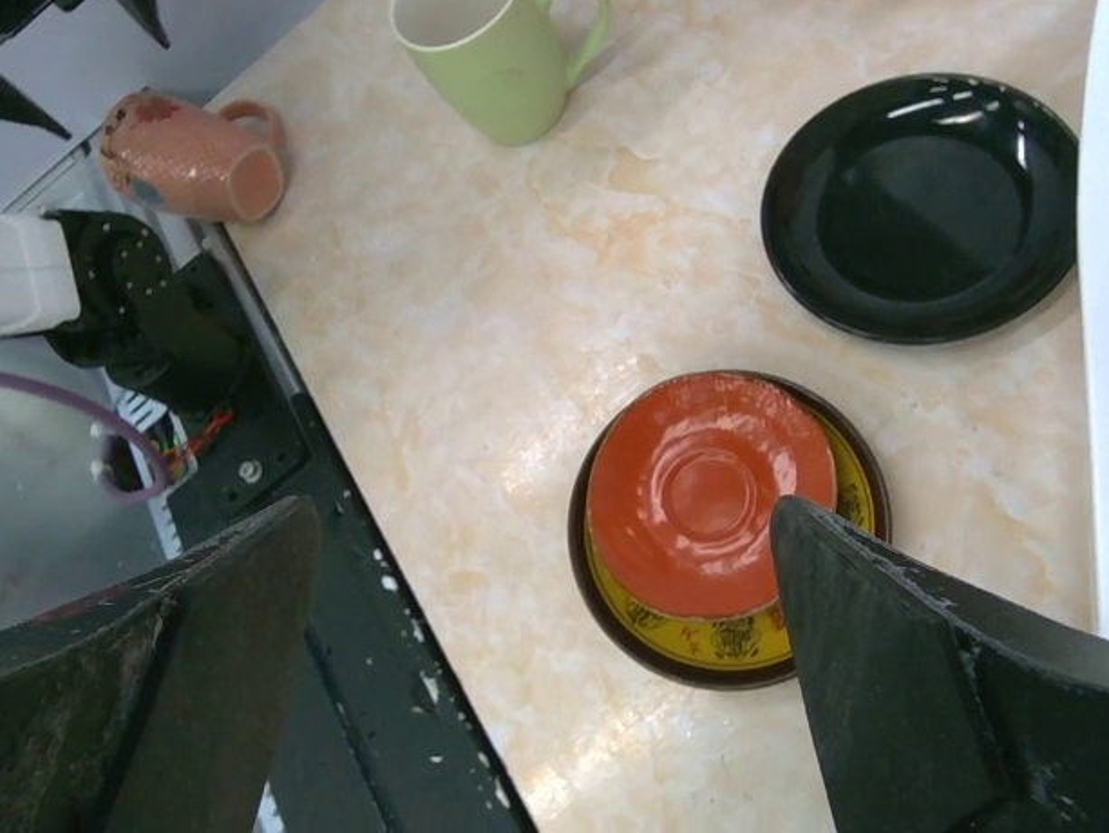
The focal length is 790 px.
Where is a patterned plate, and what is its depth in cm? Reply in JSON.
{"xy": [731, 652], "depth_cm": 35.8}
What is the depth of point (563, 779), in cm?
37.4
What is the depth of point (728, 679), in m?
0.350
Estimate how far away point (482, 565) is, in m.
0.422
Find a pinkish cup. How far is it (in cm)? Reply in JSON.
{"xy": [189, 162], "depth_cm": 51.6}
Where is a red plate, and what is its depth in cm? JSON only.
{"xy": [715, 444], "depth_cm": 38.0}
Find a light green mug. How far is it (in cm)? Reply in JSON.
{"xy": [482, 82], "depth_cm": 43.6}
